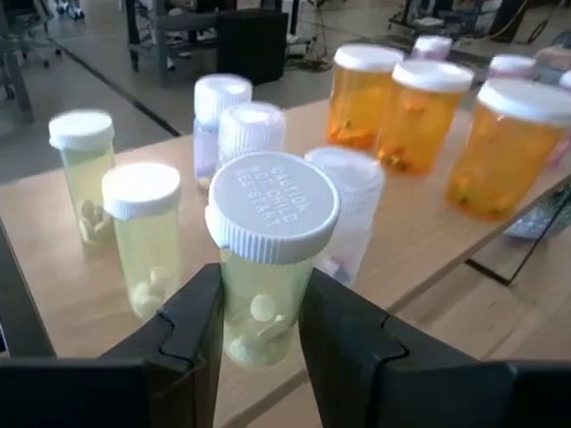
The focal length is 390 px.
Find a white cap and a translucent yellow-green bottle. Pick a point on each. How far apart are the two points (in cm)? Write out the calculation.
White cap: pixel (271, 212), depth ≈ 7.3 cm
Translucent yellow-green bottle: pixel (139, 184), depth ≈ 12.8 cm
Gap in the image plane ≈ 3.9 cm
Depth gap = 12.8 - 7.3 = 5.5 cm
Straight-line distance = sqrt(gap in the image plane^2 + depth gap^2) = sqrt(3.9^2 + 5.5^2) = 6.7 cm
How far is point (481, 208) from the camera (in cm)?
22.2
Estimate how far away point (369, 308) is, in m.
0.077
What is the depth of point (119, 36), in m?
4.329
